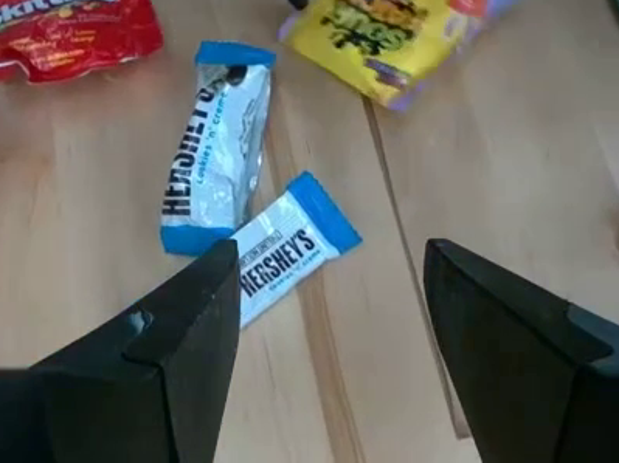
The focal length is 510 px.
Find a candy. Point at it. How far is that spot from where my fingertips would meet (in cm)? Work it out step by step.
Where the fingertips would meet: pixel (348, 269), depth ~ 10.9 cm
Candy: pixel (213, 178), depth ~ 18.8 cm
Forward = object depth - fingertip depth = 18.8 - 10.9 = 7.9 cm
Right of the fingertips ~ -4.2 cm
Down from the fingertips ~ -2.0 cm
Straight-line distance = sqrt(forward**2 + right**2 + down**2) = sqrt(7.9**2 + (-4.2)**2 + (-2.0)**2) = 9.2 cm
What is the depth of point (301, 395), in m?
0.181
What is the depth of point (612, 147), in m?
0.200
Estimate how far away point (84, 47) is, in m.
0.207
